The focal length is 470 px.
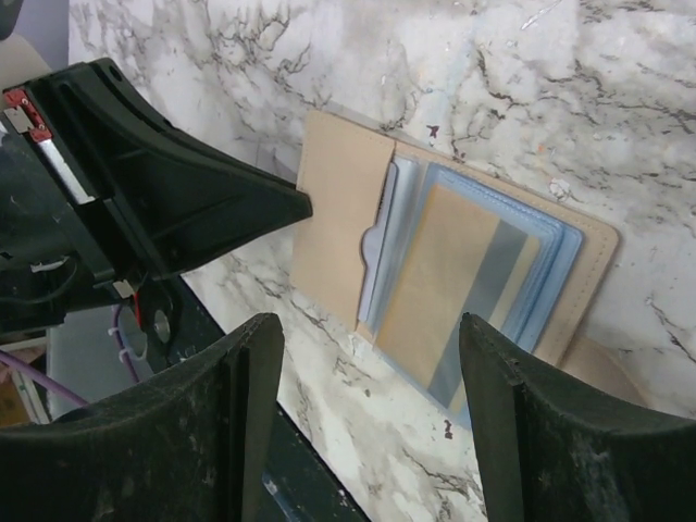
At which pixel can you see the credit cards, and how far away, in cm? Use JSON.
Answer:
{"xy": [455, 283], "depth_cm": 20.2}

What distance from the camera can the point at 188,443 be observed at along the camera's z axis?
8.1 centimetres

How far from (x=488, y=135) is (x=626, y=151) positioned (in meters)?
0.05

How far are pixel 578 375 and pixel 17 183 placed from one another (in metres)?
0.25

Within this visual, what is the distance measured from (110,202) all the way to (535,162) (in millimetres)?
185

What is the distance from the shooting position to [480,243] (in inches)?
7.53

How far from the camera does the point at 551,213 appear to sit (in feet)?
0.55

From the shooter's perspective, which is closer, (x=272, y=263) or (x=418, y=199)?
(x=418, y=199)

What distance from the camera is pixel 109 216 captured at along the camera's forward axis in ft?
0.74

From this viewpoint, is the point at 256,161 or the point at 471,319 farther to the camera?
the point at 256,161

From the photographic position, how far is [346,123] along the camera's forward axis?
0.24 m

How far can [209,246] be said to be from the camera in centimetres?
25.4

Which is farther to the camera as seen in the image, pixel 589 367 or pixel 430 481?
pixel 430 481

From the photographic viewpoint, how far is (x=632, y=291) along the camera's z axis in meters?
0.15

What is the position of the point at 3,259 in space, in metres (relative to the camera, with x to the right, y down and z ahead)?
(-0.161, -0.001, 0.233)

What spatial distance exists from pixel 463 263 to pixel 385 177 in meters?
0.06

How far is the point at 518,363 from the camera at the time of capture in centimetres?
9.6

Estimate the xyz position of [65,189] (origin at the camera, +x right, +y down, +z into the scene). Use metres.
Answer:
(-0.120, -0.030, 0.209)
